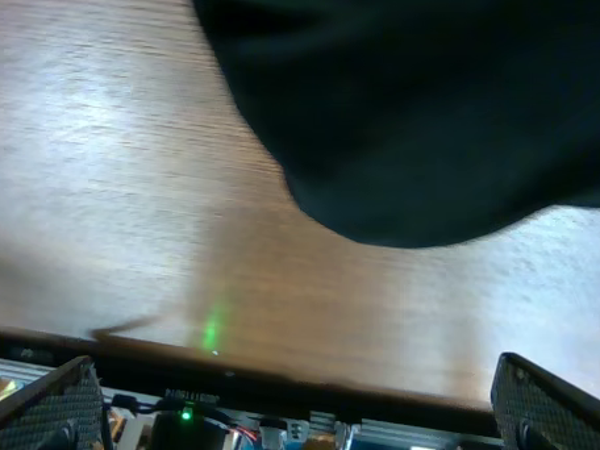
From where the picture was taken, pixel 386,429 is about 34.8 cm away.
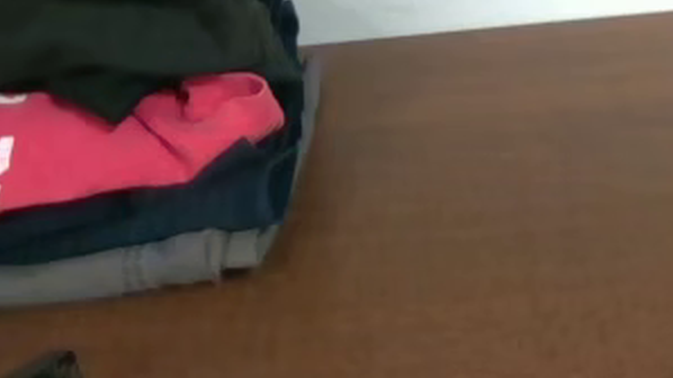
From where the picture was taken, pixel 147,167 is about 39.2 cm away.
